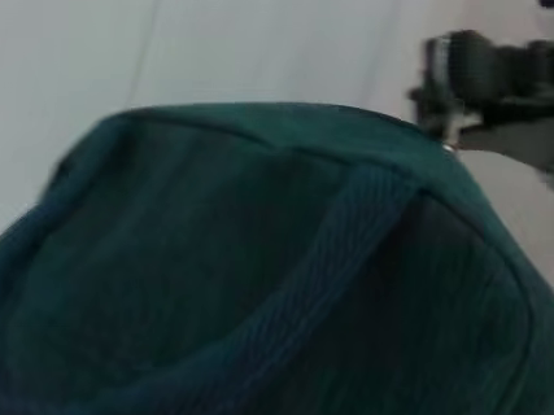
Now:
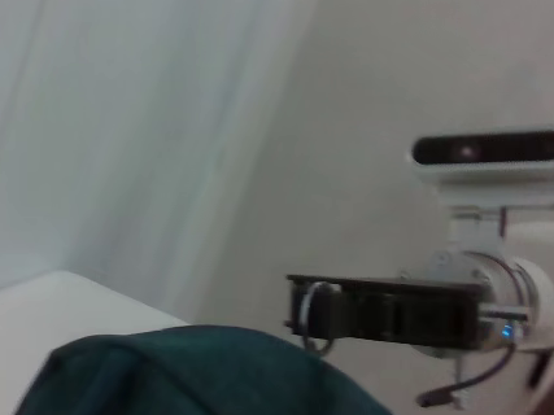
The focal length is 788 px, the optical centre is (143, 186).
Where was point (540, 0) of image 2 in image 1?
out of view
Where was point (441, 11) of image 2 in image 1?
out of view
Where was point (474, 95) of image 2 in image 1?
out of view
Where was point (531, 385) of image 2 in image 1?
out of view
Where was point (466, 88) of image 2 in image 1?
out of view
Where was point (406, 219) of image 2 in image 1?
out of view
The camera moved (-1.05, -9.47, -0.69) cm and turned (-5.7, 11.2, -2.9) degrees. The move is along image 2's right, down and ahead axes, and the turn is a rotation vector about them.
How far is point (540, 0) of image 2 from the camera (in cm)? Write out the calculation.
Same point in image 1: out of view, so can't triangulate
Estimated depth ≈ 150.2 cm
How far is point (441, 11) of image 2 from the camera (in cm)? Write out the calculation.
Same point in image 1: out of view, so can't triangulate
Estimated depth ≈ 154.8 cm
